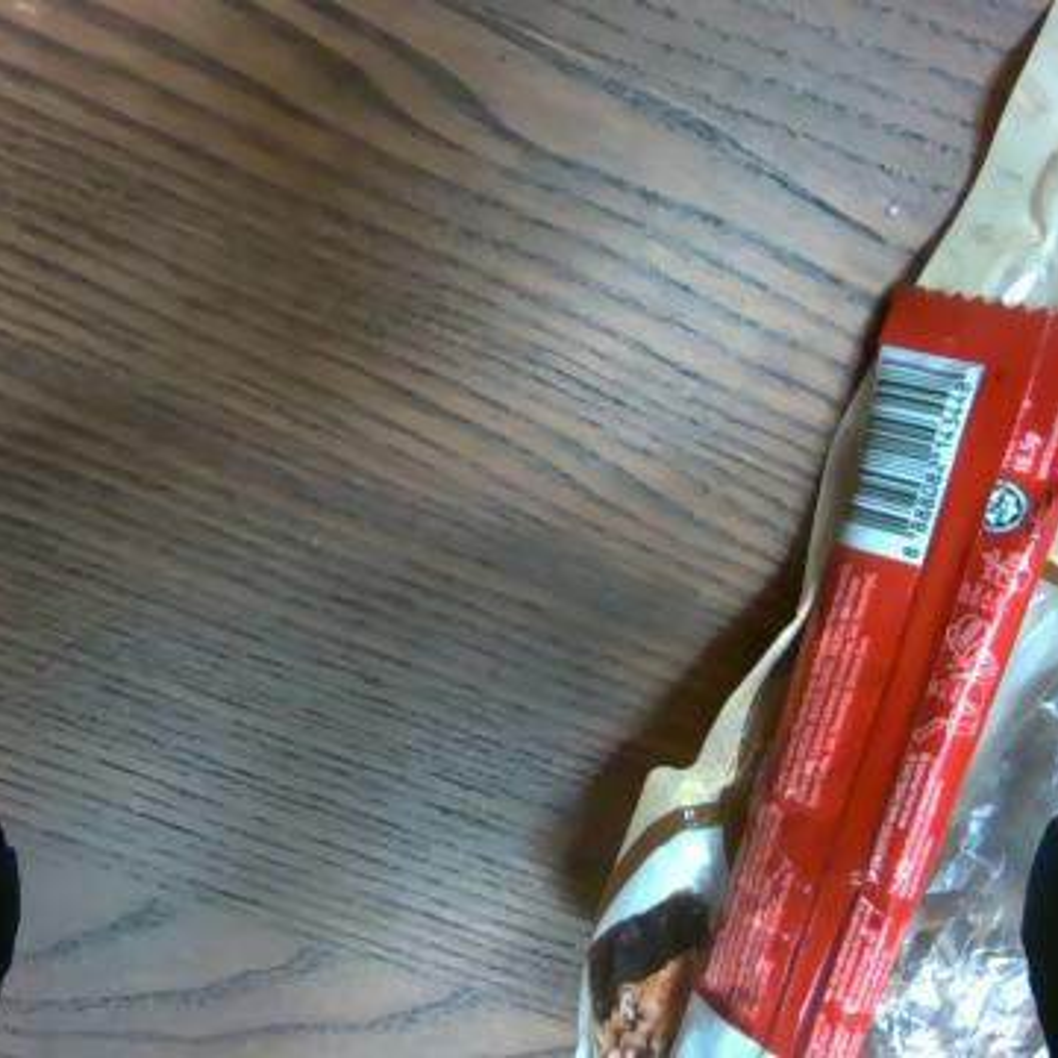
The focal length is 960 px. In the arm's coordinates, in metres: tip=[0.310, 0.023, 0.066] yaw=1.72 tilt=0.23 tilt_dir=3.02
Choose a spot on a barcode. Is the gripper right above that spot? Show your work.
Barcode: pixel (927, 383)
Going straight down, the gripper lands at: (476, 623)
Gap right in the image ≈ 0.070 m
Gap up in the image ≈ 0.044 m
Image right, in the arm's axes = (cos(yaw), sin(yaw)) = (cos(1.72), sin(1.72)) = (-0.149, 0.989)
Image up, in the arm's axes = (-sin(yaw), cos(yaw)) = (-0.989, -0.149)
Move = gap right * image right + gap up * image up = 0.070 * (-0.149, 0.989) + 0.044 * (-0.989, -0.149) = (-0.054, 0.063) m
Target = tip + move = (0.310, 0.023) + (-0.054, 0.063) = (0.256, 0.086) m
Distance to move = sqrt((-0.054)^2 + 0.063^2) = 0.083 m
Lined up (within 0.02 m)? 0.083 >= 0.02, so no
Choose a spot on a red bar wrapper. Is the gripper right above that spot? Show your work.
Red bar wrapper: pixel (991, 383)
Going straight down, the gripper lands at: (476, 623)
Gap right in the image ≈ 0.079 m
Gap up in the image ≈ 0.045 m
Image right, in the arm's axes = (cos(yaw), sin(yaw)) = (cos(1.72), sin(1.72)) = (-0.149, 0.989)
Image up, in the arm's axes = (-sin(yaw), cos(yaw)) = (-0.989, -0.149)
Move = gap right * image right + gap up * image up = 0.079 * (-0.149, 0.989) + 0.045 * (-0.989, -0.149) = (-0.056, 0.071) m
Target = tip + move = (0.310, 0.023) + (-0.056, 0.071) = (0.254, 0.094) m
Distance to move = sqrt((-0.056)^2 + 0.071^2) = 0.090 m
Lined up (within 0.02 m)? 0.090 >= 0.02, so no
